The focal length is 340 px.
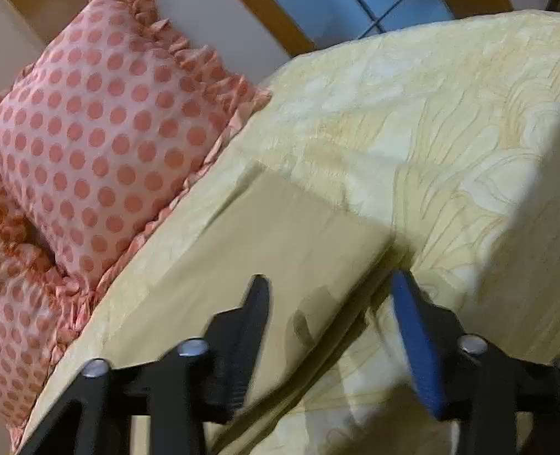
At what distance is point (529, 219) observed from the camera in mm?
110

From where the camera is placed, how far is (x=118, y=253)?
19.10 inches

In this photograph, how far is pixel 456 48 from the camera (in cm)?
19.2

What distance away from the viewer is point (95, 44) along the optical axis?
42.1 cm

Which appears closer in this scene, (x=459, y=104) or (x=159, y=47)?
(x=459, y=104)

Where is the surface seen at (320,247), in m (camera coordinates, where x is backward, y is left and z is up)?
(-0.160, -0.019, -0.009)

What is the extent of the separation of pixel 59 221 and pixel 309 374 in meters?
0.486

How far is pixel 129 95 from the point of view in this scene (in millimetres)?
433

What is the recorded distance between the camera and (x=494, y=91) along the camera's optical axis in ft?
0.478

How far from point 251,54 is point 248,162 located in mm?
440

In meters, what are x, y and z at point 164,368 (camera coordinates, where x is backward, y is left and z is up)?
(-0.074, 0.029, -0.034)

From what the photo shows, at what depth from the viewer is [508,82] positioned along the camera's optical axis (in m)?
0.141

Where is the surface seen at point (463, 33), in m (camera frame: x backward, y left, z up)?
(-0.197, -0.134, 0.145)

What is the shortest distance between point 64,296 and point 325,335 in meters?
0.563

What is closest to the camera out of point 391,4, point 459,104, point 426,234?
point 426,234

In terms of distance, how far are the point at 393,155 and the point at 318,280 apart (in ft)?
0.266

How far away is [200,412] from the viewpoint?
0.222 feet

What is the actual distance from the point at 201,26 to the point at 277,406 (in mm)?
687

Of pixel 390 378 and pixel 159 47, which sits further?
pixel 159 47

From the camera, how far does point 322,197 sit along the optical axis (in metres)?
0.198

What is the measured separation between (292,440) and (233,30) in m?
0.713

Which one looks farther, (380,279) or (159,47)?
(159,47)

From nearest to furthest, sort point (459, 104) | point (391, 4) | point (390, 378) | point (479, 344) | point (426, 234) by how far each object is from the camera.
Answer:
point (479, 344) → point (390, 378) → point (426, 234) → point (459, 104) → point (391, 4)
